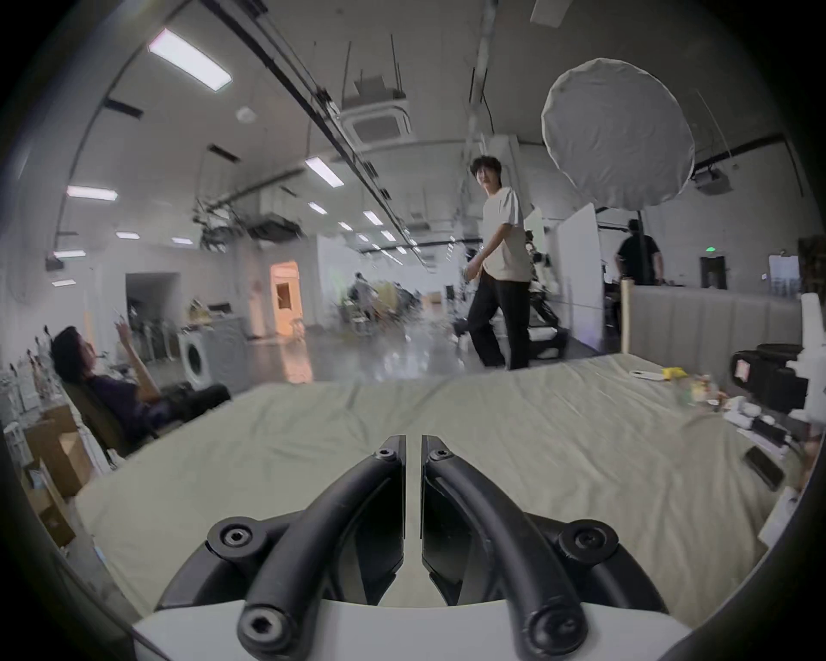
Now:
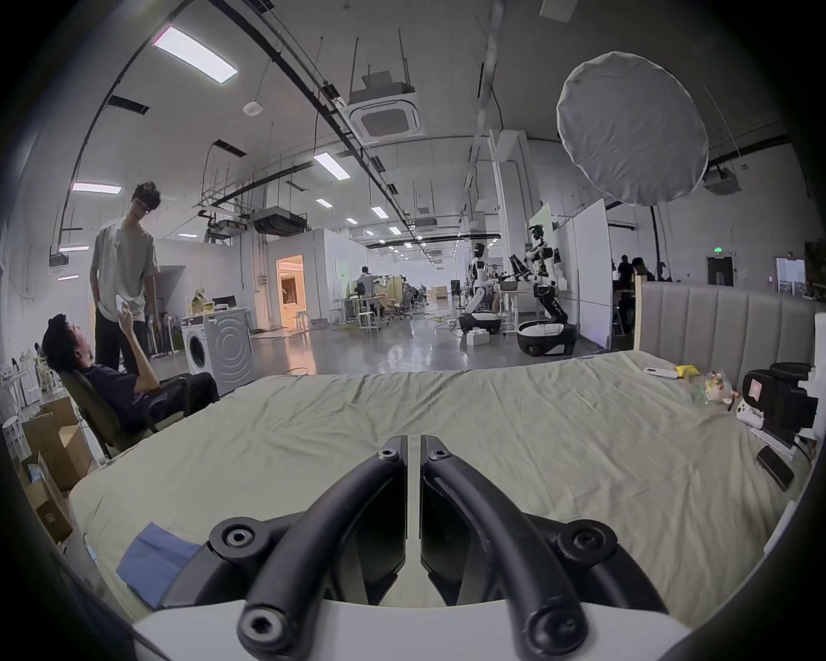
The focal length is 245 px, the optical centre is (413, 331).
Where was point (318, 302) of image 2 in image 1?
[313, 309]
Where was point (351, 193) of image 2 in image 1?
[344, 198]
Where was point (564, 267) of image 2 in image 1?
[555, 270]
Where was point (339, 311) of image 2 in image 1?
[334, 317]
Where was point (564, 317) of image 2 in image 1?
[556, 321]
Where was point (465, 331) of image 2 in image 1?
[458, 336]
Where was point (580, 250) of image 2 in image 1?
[570, 254]
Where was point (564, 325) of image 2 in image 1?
[557, 329]
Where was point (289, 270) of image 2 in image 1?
[283, 276]
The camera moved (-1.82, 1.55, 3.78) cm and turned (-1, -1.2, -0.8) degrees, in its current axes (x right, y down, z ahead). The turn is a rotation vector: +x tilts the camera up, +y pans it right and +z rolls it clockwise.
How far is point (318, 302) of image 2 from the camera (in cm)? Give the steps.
In image 1: (313, 309)
Lens distortion: small
With the camera's turn undone = (313, 309) rotated by (1, 1.2, 0.8) degrees = (319, 304)
Parallax in y = 304 - 302 = 2 px, too small to triangulate
Depth ~ 681.5 cm
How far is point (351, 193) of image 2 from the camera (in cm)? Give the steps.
In image 1: (344, 198)
Lens distortion: too large to triangulate
Depth ~ 662.7 cm
